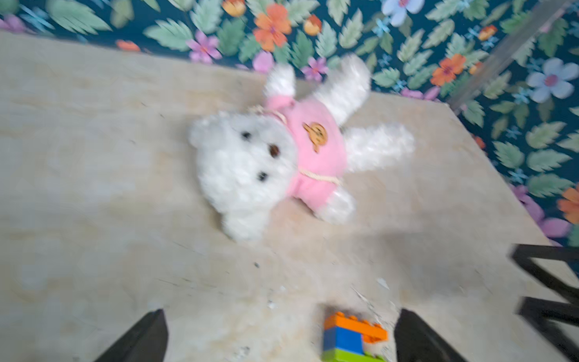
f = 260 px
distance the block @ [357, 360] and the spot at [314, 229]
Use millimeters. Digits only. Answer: 153
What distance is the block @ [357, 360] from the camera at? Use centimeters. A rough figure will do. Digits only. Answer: 27
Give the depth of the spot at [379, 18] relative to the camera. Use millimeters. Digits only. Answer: 543
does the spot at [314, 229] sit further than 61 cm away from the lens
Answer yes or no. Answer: no
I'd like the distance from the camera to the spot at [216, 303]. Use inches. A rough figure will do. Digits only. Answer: 11
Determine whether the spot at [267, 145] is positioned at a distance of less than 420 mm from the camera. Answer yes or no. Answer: yes
